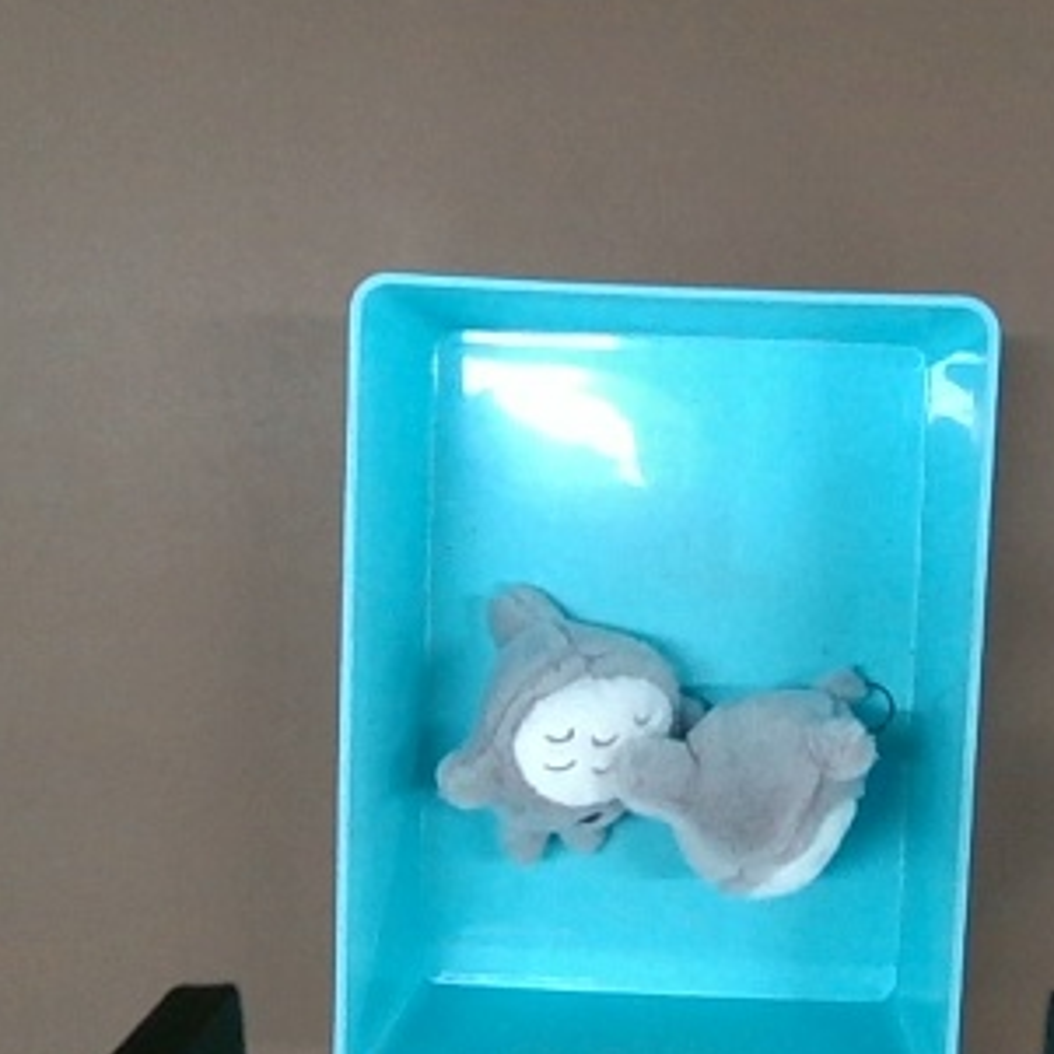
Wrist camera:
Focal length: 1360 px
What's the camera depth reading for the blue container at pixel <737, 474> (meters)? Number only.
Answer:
0.609
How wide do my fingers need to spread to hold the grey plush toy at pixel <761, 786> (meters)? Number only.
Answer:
0.087
